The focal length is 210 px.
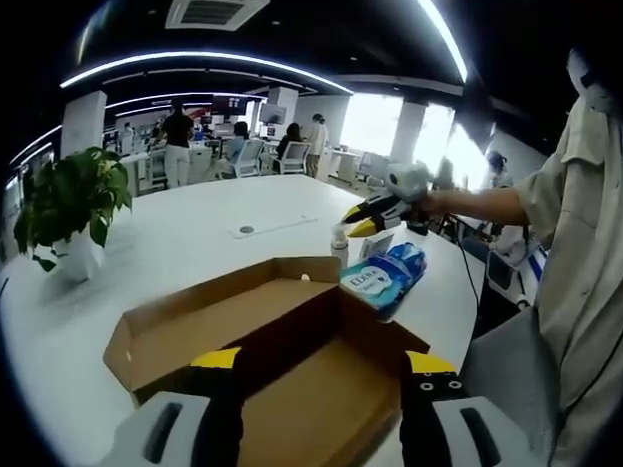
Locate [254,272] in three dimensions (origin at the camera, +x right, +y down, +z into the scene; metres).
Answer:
(-0.104, 0.069, 0.367)

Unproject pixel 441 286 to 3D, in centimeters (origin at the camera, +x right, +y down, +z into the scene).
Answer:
(34.3, 13.3, 46.8)

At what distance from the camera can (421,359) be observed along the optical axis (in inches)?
3.26

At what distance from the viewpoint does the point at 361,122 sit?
4.562m

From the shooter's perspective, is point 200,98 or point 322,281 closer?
point 322,281

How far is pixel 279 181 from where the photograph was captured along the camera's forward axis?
1109 millimetres

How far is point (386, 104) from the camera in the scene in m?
4.051

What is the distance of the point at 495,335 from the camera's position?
9.92 inches

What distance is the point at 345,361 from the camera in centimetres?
26.0

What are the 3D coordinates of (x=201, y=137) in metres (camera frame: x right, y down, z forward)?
(-2.681, -2.397, 4.261)

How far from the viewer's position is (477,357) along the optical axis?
0.827 feet

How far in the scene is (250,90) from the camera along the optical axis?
5.137 metres

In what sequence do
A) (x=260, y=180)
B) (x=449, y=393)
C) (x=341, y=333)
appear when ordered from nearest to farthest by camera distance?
(x=449, y=393) → (x=341, y=333) → (x=260, y=180)

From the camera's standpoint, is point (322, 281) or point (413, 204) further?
point (413, 204)

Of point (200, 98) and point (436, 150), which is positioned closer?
point (436, 150)

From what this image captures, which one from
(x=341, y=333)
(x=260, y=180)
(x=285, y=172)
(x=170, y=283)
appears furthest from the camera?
(x=285, y=172)

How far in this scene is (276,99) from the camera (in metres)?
4.937

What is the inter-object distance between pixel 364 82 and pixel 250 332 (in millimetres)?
5521

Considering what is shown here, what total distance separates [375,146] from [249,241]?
473.2cm

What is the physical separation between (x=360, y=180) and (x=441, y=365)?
4700 millimetres

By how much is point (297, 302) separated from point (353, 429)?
18.0 centimetres

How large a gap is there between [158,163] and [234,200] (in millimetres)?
2398

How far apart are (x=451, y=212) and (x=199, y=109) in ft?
22.112
